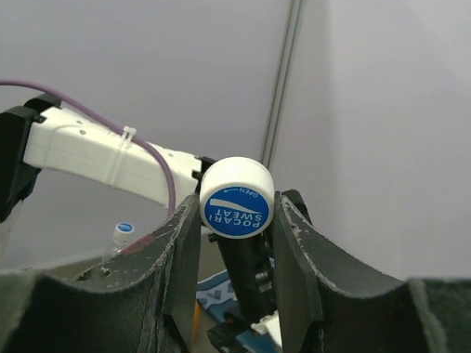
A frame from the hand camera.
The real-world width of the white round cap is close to 2.7 cm.
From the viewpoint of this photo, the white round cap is 13.3 cm away.
